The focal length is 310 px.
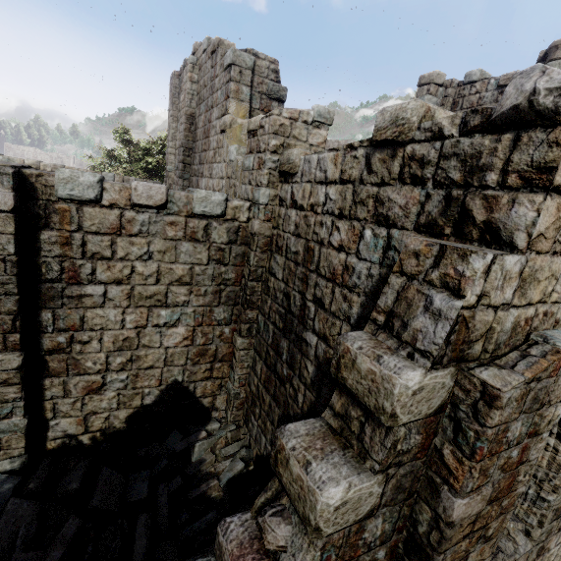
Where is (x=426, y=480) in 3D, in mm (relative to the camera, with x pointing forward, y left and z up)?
(2924, -1322, -1820)

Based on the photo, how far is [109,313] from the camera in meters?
5.98

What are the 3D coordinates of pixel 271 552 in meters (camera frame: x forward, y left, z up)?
(2.76, 0.08, -2.38)

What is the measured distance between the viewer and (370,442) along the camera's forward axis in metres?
2.68

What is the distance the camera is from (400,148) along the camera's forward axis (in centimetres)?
369

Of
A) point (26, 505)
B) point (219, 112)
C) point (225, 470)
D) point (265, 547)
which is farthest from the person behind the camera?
point (219, 112)

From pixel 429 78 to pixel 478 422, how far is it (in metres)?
14.7

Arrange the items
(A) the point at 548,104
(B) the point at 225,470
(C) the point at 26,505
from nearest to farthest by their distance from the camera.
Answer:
1. (A) the point at 548,104
2. (C) the point at 26,505
3. (B) the point at 225,470

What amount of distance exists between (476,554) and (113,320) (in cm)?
630

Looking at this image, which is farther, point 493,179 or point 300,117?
point 300,117

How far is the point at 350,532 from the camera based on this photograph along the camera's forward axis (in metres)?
2.66

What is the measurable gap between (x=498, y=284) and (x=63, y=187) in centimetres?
604

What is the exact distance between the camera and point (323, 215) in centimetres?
501

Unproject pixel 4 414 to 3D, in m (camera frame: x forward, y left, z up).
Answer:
(5.34, 4.86, -2.35)

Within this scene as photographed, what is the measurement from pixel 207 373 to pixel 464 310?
6.22 metres

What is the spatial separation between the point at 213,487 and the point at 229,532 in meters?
4.11

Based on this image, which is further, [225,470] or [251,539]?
[225,470]

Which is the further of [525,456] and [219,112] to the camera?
[219,112]

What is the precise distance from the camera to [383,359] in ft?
8.39

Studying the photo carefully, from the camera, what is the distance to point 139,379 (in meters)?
6.67

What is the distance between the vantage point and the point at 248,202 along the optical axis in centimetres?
660

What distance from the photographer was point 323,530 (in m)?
2.44

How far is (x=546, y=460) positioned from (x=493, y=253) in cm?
530
